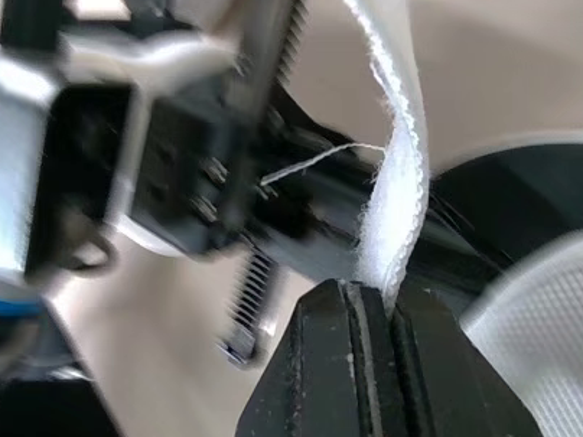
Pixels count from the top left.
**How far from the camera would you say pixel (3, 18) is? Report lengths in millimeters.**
105mm

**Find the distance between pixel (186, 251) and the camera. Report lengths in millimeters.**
145mm

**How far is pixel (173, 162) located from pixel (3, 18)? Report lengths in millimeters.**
49mm

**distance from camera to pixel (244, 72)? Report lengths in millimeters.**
142mm

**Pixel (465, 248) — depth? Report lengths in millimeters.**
120mm

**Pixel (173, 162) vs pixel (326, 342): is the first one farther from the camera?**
yep

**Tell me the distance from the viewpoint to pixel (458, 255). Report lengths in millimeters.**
120mm

